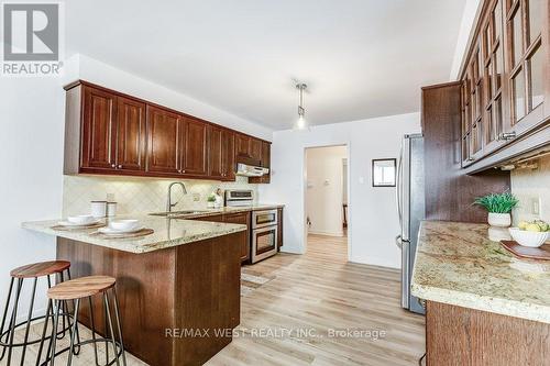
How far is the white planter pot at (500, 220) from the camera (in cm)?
190.0
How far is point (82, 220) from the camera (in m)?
2.033
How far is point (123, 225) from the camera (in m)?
1.699
